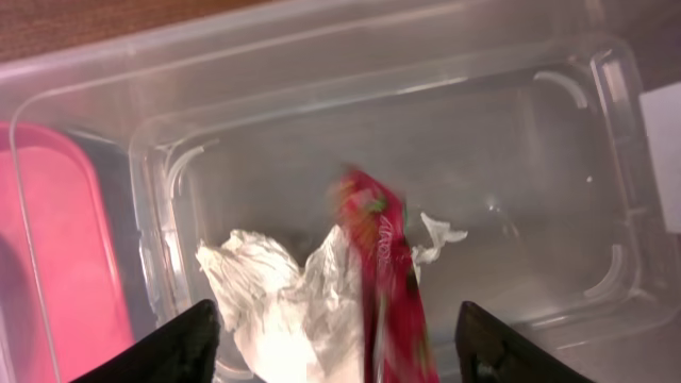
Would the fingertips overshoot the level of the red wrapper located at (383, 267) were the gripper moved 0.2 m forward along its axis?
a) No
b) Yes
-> b) Yes
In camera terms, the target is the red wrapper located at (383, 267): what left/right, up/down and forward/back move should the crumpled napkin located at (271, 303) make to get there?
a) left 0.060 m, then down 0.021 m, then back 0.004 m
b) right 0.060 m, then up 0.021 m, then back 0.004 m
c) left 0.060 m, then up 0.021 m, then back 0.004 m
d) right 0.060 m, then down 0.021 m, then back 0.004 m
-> b) right 0.060 m, then up 0.021 m, then back 0.004 m
